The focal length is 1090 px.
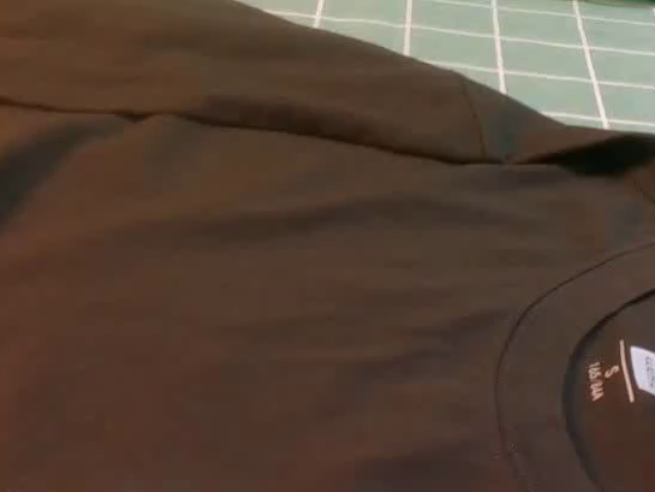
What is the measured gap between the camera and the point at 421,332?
0.378 m

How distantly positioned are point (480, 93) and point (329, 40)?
0.083 metres

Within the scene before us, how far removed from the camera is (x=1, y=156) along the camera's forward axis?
444mm

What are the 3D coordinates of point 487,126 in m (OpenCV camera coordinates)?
(0.072, -0.054, 0.485)

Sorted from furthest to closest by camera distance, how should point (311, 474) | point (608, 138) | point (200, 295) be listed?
point (608, 138) → point (200, 295) → point (311, 474)

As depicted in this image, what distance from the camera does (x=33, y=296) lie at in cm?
38.4

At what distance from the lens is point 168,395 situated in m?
0.350

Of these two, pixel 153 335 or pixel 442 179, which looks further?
pixel 442 179

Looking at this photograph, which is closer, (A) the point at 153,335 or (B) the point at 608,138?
(A) the point at 153,335

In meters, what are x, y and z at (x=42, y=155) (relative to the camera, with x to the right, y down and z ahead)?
(-0.112, -0.036, 0.452)

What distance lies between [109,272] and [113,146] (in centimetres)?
8.2

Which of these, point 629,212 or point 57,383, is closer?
point 57,383

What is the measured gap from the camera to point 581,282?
40.4 cm

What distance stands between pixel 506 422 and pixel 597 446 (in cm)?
3.0

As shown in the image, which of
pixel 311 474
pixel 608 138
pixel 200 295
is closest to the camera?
pixel 311 474

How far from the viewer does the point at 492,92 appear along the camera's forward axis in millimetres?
505

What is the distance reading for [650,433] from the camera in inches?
13.30

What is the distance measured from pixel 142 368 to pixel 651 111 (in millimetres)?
304

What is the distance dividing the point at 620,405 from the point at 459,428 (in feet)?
0.178

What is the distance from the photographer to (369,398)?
1.155ft

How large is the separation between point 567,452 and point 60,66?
0.985 ft

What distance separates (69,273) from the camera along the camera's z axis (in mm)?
394

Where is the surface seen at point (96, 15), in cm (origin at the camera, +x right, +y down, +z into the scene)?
(-11.1, -11.2, 54.5)
